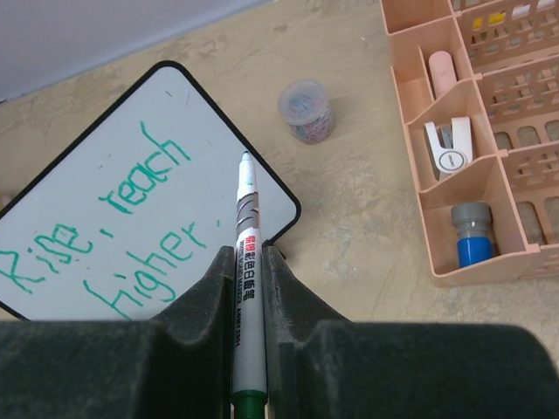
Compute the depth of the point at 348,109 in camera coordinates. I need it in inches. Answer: 19.0 inches
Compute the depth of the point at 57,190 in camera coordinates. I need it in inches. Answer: 13.4 inches
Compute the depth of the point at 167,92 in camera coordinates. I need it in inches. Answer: 13.3 inches
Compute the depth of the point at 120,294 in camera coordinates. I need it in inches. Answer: 15.3 inches
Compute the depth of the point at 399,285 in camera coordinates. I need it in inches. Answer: 15.1 inches
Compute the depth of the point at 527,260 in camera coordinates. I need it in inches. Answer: 11.7 inches
